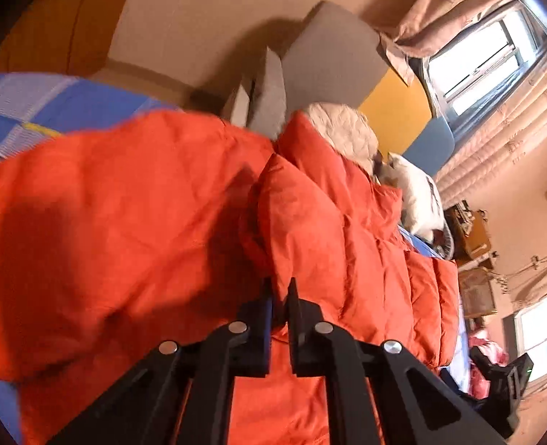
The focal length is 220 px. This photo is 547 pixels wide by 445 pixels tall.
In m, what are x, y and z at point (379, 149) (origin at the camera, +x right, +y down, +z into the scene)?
(0.517, -0.363, 0.968)

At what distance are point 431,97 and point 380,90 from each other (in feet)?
1.18

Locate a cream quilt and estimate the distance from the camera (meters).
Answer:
[349, 132], 0.736 meters

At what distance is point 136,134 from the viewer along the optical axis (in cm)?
14.0

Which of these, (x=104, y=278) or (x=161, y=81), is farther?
(x=161, y=81)

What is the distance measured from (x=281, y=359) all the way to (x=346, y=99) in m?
0.91

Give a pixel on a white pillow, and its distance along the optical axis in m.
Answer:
[418,201], 0.794 m

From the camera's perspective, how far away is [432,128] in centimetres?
93.1

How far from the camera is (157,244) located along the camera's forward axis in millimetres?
123

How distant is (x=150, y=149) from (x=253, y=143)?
113 millimetres

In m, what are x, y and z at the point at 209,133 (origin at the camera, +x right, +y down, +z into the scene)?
(-0.058, -0.081, 0.185)

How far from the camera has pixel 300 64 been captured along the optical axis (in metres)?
0.64

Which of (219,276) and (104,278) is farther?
(219,276)

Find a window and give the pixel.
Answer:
(476, 74)

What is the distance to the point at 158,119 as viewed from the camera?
0.520 ft

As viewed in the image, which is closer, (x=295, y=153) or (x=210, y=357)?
(x=210, y=357)

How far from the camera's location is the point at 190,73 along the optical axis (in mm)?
943

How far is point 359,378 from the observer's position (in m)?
0.05

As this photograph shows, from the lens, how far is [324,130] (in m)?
0.67

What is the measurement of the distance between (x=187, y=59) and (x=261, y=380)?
127.9cm
